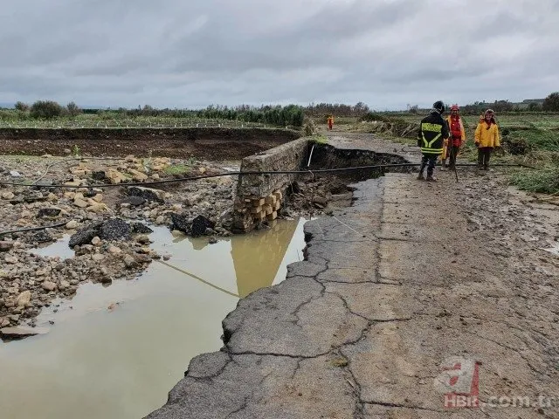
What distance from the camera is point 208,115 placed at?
3247 cm

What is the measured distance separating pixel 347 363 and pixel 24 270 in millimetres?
4521

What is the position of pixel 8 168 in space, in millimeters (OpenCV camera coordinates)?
(-6517, -976, 10531)

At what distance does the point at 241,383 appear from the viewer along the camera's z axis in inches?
109

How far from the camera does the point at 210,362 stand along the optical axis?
9.95ft

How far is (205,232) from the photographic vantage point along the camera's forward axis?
7.61m

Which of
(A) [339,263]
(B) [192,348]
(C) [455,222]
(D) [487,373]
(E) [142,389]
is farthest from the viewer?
(C) [455,222]

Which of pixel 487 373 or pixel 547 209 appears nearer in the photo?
pixel 487 373

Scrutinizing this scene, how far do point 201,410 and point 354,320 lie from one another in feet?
4.80

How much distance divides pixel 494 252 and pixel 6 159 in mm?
13031

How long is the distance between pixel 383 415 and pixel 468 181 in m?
8.00

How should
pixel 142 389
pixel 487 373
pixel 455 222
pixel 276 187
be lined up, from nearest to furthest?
pixel 487 373
pixel 142 389
pixel 455 222
pixel 276 187

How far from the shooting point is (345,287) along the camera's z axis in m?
4.16

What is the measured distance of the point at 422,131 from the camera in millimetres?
8781

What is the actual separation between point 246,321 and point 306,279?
39.1 inches

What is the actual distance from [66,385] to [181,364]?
0.90 meters

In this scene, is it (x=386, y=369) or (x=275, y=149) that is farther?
(x=275, y=149)

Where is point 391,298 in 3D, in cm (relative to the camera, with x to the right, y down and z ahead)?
(99, 79, 387)

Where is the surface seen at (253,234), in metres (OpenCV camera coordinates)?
(-0.46, 0.44, 7.79)

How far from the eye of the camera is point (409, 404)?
252 cm

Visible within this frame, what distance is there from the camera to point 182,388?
275cm

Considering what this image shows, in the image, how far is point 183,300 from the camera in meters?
5.20

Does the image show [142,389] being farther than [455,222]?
No
